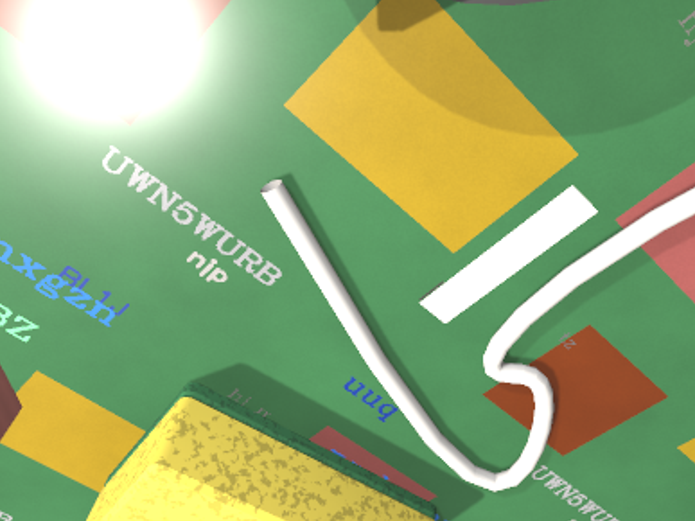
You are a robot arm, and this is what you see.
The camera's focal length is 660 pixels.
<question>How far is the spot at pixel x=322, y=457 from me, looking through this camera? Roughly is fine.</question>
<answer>25 centimetres</answer>
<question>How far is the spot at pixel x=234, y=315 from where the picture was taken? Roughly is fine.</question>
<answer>22 centimetres</answer>
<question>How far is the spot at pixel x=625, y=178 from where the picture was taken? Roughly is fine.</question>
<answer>17 centimetres</answer>
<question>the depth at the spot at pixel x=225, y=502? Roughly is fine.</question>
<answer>22 centimetres</answer>
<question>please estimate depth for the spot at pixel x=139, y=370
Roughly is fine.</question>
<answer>24 centimetres</answer>
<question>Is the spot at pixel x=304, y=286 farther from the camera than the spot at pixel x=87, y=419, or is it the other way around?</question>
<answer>the spot at pixel x=87, y=419</answer>
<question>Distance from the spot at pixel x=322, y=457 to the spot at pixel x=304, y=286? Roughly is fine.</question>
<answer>8 centimetres</answer>
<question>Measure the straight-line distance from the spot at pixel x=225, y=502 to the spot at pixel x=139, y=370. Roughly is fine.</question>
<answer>6 centimetres</answer>
